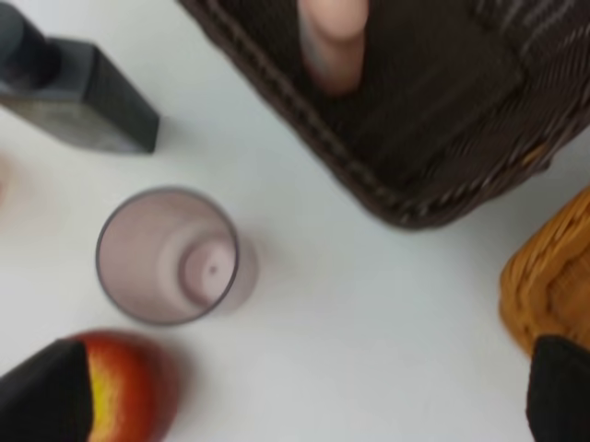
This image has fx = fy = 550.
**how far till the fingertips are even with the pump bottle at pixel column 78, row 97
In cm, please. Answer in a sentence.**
The approach depth from the fingertips to the pump bottle at pixel column 78, row 97 is about 17.7 cm.

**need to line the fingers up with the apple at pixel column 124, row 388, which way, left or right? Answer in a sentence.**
The apple at pixel column 124, row 388 lies to the gripper's left.

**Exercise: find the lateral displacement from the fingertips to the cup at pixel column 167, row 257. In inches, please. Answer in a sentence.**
For the fingers to line up with the cup at pixel column 167, row 257, the hand should shift 3.3 in to the left.

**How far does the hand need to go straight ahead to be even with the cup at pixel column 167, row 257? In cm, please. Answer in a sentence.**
The axial distance from the jaws to the cup at pixel column 167, row 257 is 21.2 cm.

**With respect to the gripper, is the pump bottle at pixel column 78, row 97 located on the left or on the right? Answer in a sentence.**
With the gripper as reference, the pump bottle at pixel column 78, row 97 sits to the left.

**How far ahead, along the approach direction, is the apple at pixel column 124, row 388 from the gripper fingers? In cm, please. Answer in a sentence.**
Ignoring sideways offset, the apple at pixel column 124, row 388 is ahead of the fingertips along the tool axis by 13.8 cm.

